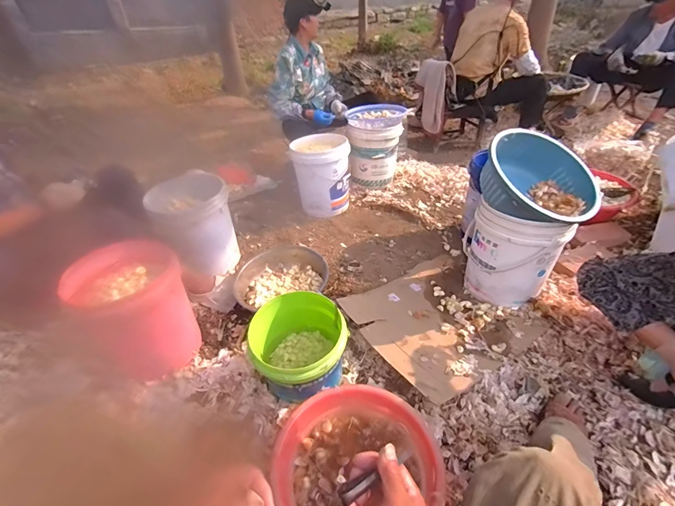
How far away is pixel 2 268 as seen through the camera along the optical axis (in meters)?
1.298

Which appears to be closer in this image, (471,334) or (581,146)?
(471,334)

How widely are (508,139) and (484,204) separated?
231 mm

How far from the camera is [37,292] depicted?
134.7cm

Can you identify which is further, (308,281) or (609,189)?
(609,189)

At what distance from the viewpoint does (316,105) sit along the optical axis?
2275 millimetres

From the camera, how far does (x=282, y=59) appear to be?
2.055 meters

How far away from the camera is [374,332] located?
1124 mm

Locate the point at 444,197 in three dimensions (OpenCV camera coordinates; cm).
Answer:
(66.0, -34.5, 201.7)

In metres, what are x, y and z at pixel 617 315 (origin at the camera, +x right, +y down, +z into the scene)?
(0.823, 0.184, 0.978)

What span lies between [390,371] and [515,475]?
63.9cm

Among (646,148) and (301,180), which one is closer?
(301,180)

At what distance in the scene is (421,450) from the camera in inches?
30.42

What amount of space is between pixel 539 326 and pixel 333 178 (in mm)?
1125

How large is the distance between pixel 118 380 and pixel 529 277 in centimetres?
140.9

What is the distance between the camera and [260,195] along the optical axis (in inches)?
86.82

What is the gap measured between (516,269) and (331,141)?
1136 mm

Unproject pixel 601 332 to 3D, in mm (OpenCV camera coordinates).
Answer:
(850, 256, 1073)

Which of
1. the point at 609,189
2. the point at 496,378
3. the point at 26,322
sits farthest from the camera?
the point at 609,189

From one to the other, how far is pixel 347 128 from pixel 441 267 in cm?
106.2

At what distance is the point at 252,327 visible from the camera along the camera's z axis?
36.46 inches

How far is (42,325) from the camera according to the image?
1287mm

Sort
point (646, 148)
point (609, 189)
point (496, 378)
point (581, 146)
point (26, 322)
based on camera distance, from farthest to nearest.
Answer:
1. point (581, 146)
2. point (646, 148)
3. point (609, 189)
4. point (26, 322)
5. point (496, 378)
